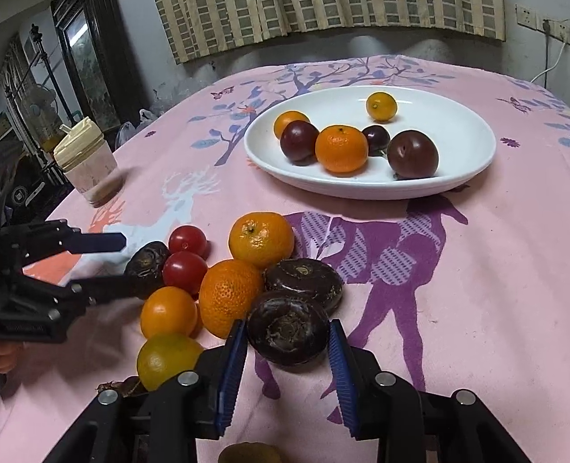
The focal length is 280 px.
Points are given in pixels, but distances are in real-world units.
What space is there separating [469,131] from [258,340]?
0.28 metres

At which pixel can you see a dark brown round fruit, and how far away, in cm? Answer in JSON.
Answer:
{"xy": [287, 327], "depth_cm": 11.7}

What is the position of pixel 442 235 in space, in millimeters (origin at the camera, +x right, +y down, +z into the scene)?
(106, 1, 164)

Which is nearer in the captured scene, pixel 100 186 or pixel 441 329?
pixel 441 329

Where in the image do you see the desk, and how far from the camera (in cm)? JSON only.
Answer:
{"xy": [509, 267], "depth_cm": 13.2}

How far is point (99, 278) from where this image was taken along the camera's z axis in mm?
146

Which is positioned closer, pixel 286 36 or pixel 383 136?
pixel 383 136

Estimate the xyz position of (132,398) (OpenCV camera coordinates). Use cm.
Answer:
(-4.8, 5.1, 6.4)

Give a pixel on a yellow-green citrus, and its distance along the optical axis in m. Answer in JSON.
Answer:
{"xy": [168, 358], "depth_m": 0.112}

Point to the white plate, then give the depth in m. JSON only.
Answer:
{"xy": [460, 115], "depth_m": 0.248}

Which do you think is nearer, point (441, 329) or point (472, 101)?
point (441, 329)

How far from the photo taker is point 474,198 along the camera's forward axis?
0.18 meters

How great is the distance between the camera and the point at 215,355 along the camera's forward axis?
0.292 ft

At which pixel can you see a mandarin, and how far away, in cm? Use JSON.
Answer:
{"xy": [260, 239], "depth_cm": 16.7}

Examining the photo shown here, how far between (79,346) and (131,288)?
3.21 inches

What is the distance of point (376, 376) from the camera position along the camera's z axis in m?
0.07

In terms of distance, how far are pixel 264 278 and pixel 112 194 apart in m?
0.32

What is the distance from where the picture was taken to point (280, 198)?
230 millimetres

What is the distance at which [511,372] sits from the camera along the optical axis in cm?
9.0

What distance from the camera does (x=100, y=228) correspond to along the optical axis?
0.927 ft

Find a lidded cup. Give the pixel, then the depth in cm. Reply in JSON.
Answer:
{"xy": [86, 164], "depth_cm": 29.8}

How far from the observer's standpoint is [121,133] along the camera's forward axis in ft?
3.62

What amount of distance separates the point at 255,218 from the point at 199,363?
0.11 metres
